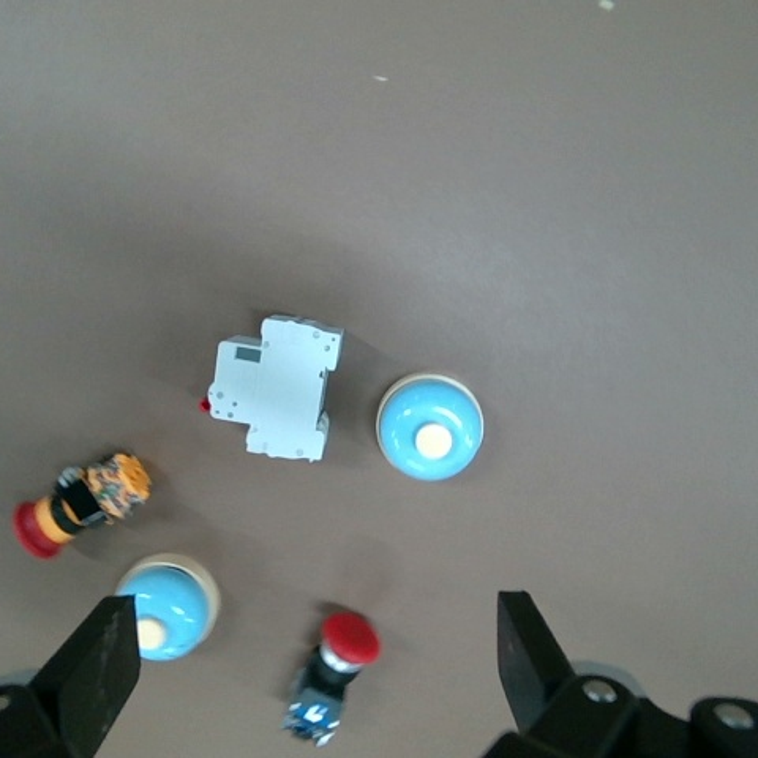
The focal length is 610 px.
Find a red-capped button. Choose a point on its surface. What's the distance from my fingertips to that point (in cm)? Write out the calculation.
Where the fingertips would meet: at (317, 603), depth ≈ 16.4 cm
Red-capped button: at (351, 638), depth ≈ 37.4 cm
Ahead = object depth - fingertip depth = 37.4 - 16.4 = 21.0 cm
Right of the fingertips ≈ 0.7 cm
Down from the fingertips ≈ 9.8 cm
Total distance = √(ahead² + right² + down²) = √(21.0² + 0.7² + 9.8²) = 23.2 cm
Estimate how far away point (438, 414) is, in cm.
33.8
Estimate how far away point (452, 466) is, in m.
0.345
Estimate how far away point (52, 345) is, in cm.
37.6
